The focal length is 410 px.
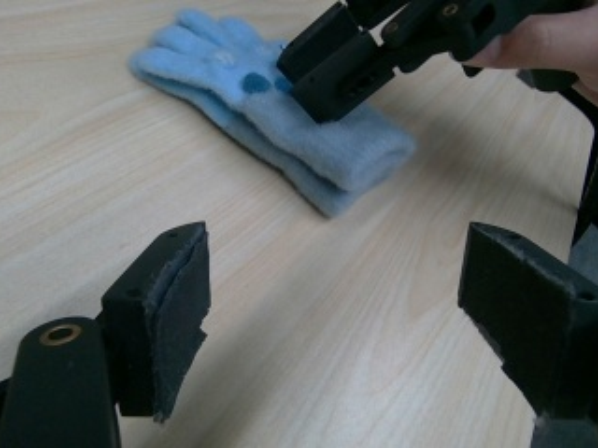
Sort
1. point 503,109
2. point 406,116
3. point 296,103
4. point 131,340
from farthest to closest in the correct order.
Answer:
point 503,109
point 406,116
point 296,103
point 131,340

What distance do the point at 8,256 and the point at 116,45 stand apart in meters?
0.119

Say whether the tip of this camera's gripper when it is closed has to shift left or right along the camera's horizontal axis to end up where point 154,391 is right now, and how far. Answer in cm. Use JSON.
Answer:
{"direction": "left", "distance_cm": 3.5}

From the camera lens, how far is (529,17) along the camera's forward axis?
0.147 meters

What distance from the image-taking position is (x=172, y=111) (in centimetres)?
18.8

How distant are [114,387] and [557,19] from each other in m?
0.186

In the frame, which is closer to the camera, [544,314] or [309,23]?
[544,314]

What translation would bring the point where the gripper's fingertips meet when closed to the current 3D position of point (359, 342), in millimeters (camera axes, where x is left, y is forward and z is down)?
(-14, 47, 39)

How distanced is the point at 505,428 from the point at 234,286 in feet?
0.410

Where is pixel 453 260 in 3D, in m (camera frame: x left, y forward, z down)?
(-0.079, 0.208, 0.019)

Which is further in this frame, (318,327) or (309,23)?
(309,23)

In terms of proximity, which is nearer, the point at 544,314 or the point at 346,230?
the point at 544,314

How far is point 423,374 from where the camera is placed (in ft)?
0.537

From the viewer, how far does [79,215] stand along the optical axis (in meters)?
0.144

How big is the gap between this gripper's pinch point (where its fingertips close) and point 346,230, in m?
0.078

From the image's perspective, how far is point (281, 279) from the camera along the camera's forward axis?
16.2 centimetres

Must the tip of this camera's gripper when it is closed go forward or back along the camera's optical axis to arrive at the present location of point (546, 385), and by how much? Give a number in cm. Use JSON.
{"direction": "back", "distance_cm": 4.2}

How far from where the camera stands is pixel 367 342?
16.1cm

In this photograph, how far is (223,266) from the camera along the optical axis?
0.509ft

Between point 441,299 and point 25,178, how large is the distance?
0.178m

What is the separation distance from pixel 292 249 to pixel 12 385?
123 millimetres

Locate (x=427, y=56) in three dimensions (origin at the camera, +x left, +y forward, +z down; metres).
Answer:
(-0.048, 0.151, -0.063)

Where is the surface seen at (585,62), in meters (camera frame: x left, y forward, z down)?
(-0.115, 0.160, -0.065)

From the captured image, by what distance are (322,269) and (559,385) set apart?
109mm

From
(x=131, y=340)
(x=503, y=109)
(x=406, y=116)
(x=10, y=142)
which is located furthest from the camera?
(x=503, y=109)

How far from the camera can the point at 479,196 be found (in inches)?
9.79

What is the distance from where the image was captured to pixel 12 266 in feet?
0.416
